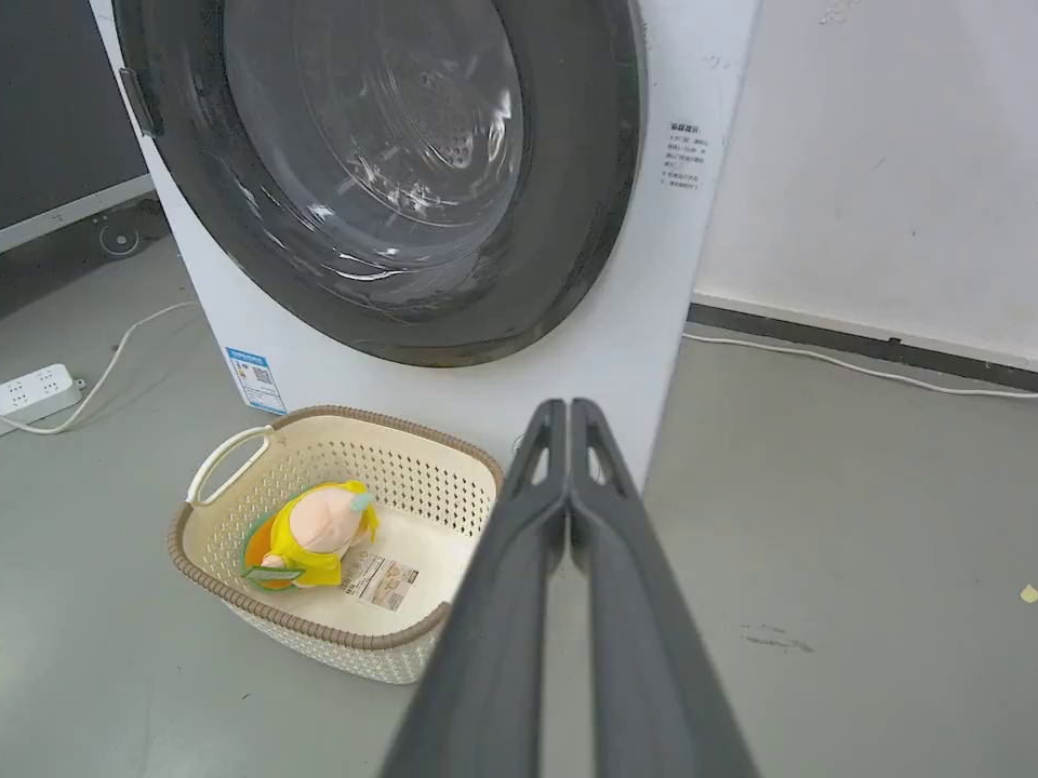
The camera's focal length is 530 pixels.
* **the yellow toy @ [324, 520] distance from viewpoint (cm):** 52.8
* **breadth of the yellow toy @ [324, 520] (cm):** 9.9
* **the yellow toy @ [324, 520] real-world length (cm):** 14.1
